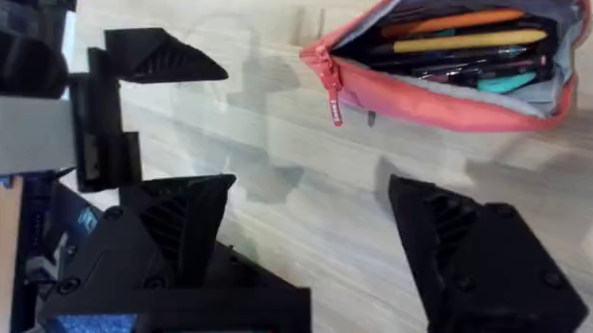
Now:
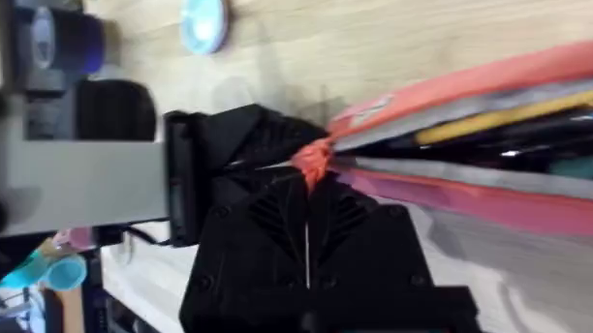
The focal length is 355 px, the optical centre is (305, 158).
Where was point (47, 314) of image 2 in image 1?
out of view
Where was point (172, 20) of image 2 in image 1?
out of view
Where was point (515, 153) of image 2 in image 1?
[455, 70]
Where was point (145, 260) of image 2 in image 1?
hidden
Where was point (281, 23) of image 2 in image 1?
out of view
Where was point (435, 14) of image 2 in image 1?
out of view
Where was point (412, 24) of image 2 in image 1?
out of view
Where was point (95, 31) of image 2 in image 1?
out of view
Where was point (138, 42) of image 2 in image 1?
out of view
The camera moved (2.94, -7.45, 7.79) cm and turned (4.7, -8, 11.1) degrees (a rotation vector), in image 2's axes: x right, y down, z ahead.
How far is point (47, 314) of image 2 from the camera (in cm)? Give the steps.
Match in image 1: out of view, so can't triangulate
Depth ≈ 130.4 cm
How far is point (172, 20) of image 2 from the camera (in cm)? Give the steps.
Match in image 1: out of view, so can't triangulate
Depth ≈ 49.6 cm
